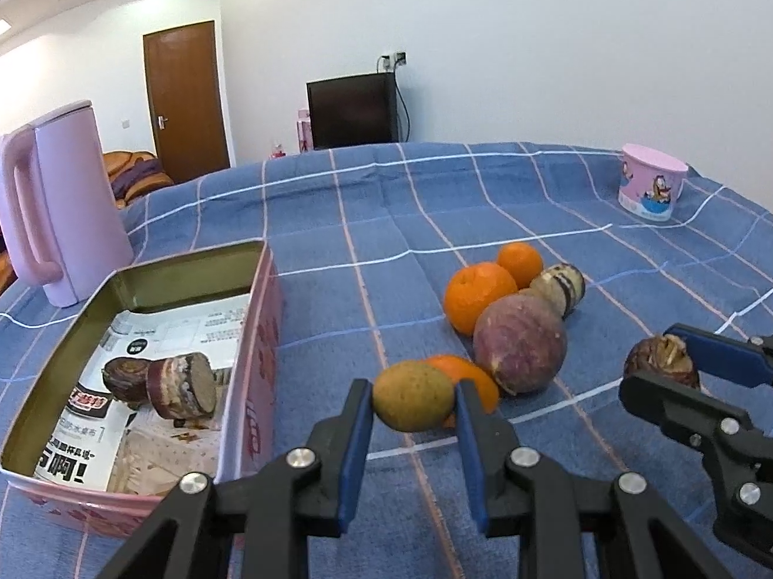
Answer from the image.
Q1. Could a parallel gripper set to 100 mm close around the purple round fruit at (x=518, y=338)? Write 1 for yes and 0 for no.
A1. 1

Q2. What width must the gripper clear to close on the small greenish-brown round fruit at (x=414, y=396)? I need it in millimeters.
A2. Width-wise, the small greenish-brown round fruit at (x=414, y=396) comes in at 26 mm.

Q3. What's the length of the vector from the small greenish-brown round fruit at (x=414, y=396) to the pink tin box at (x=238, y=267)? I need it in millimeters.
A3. The 3D distance between the small greenish-brown round fruit at (x=414, y=396) and the pink tin box at (x=238, y=267) comes to 202 mm.

